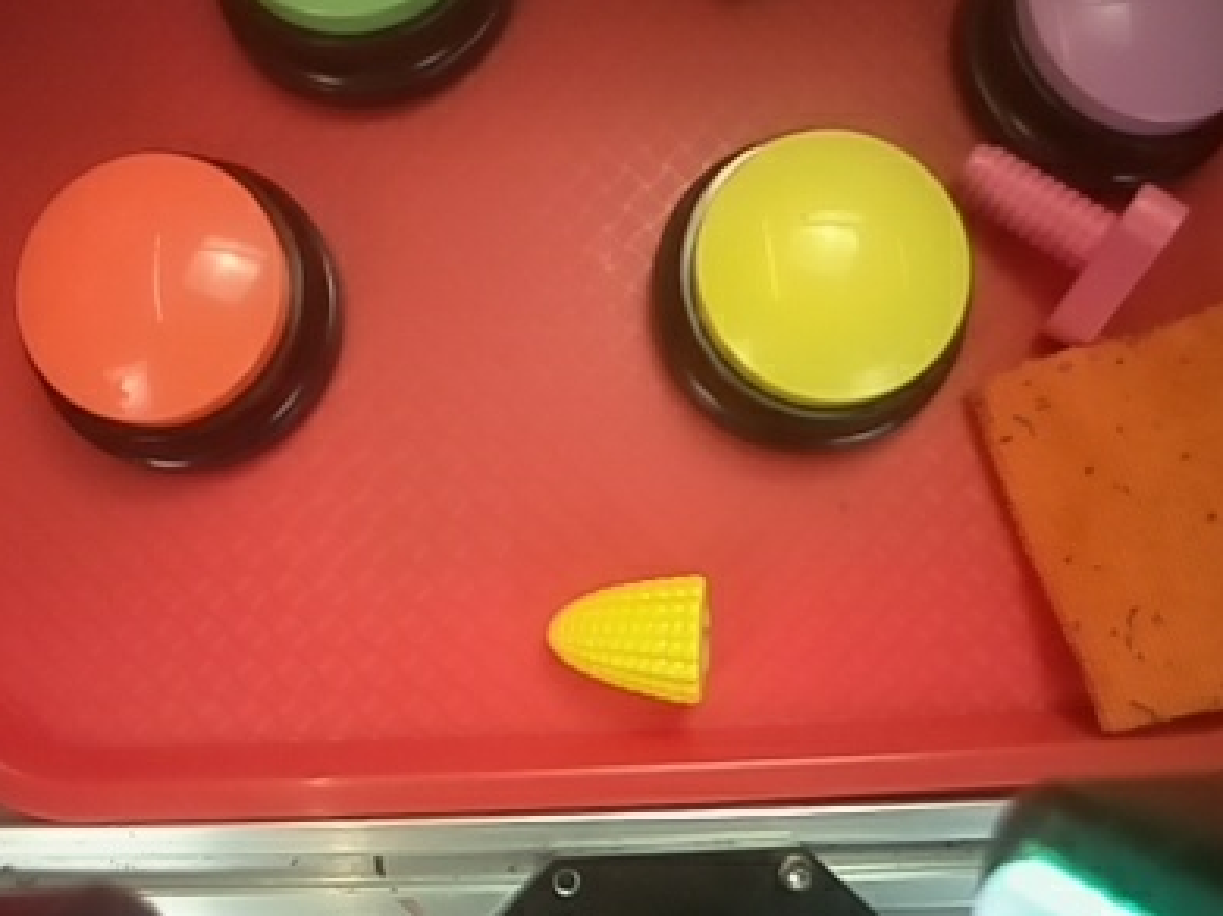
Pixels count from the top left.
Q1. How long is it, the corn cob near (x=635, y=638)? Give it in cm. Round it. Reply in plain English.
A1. Physically, the corn cob near (x=635, y=638) is about 4cm in length.

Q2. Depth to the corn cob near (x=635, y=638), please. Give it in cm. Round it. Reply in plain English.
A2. Relative to the camera, the corn cob near (x=635, y=638) sits at a depth of 27cm.

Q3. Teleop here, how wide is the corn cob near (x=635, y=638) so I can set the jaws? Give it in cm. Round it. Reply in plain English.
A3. The corn cob near (x=635, y=638) is roughly 3cm across.

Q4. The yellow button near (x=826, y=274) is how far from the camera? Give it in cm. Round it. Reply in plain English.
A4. Relative to the camera, the yellow button near (x=826, y=274) sits at a depth of 26cm.

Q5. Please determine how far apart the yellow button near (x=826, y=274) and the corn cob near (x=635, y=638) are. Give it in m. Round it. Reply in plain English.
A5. The Euclidean distance from the yellow button near (x=826, y=274) to the corn cob near (x=635, y=638) measures 0.10m.

